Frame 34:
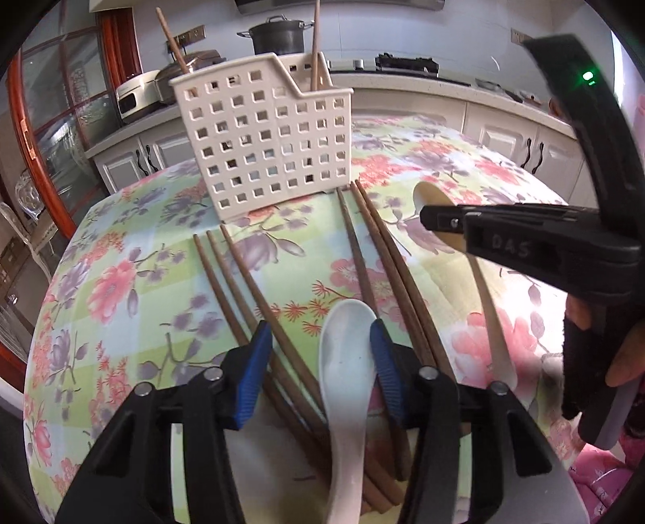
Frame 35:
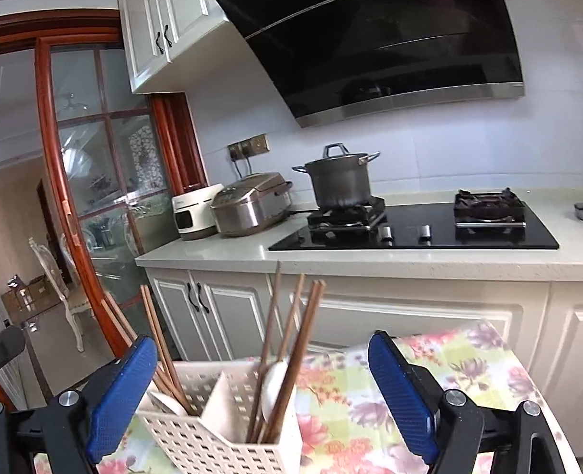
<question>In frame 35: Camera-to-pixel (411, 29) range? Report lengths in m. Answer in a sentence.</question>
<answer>Measured from the camera, pixel (411, 29) is 0.701 meters away.</answer>
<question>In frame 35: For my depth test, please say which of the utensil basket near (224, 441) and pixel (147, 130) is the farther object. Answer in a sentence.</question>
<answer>Comparing how far the utensil basket near (224, 441) and pixel (147, 130) are from the camera, the farther is pixel (147, 130).</answer>
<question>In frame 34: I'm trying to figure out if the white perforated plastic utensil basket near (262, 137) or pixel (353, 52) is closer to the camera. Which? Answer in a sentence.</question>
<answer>The nearer to the camera, of the white perforated plastic utensil basket near (262, 137) and pixel (353, 52), is the white perforated plastic utensil basket near (262, 137).</answer>
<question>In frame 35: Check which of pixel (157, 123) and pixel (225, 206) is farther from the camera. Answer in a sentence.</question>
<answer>Depth comparison of pixel (157, 123) and pixel (225, 206): the farther is pixel (157, 123).</answer>
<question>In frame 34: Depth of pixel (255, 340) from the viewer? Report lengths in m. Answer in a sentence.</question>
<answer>In camera coordinates, pixel (255, 340) has a depth of 0.103 meters.</answer>
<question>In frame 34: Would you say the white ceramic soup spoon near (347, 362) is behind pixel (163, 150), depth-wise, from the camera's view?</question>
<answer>No.</answer>
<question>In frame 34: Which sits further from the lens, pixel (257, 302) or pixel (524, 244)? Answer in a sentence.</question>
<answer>Between pixel (257, 302) and pixel (524, 244), the one that lies farther from the camera is pixel (257, 302).</answer>
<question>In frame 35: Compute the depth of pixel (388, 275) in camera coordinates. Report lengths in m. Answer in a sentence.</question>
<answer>Along the camera's viewing axis, pixel (388, 275) is 0.624 meters out.</answer>
